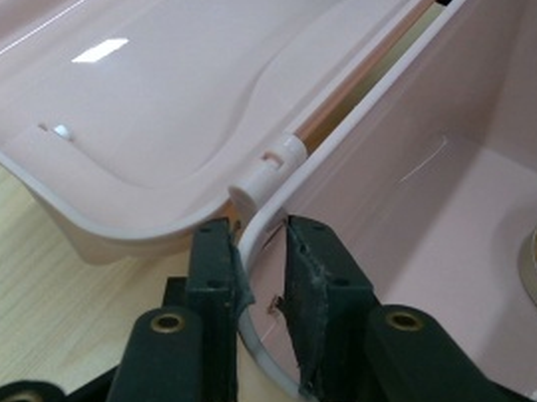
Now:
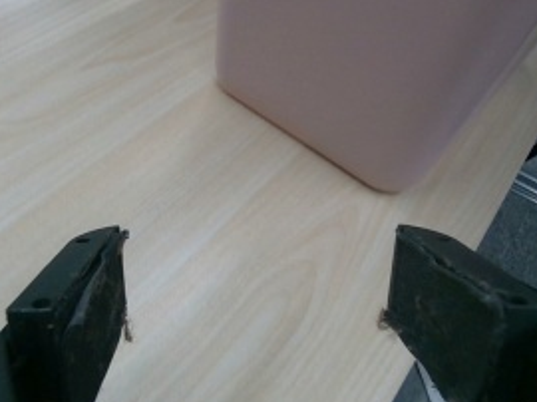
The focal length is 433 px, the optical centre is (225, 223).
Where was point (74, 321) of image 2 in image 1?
on the gripper
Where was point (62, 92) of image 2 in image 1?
out of view
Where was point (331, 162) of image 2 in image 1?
out of view
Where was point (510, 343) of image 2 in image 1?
on the gripper
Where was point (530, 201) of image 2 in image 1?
out of view
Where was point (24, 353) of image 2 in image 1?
on the gripper
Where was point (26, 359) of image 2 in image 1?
on the gripper
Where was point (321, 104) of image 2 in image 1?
out of view
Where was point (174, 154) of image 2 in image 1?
out of view
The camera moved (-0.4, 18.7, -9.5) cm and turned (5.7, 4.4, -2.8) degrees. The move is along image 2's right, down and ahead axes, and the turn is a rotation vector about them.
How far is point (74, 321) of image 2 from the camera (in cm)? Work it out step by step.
Match in image 1: it moves with the camera, so can't triangulate
Depth by eye ≈ 7.5 cm
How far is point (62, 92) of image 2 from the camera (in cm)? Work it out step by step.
Match in image 1: out of view, so can't triangulate
Depth by eye ≈ 27.3 cm
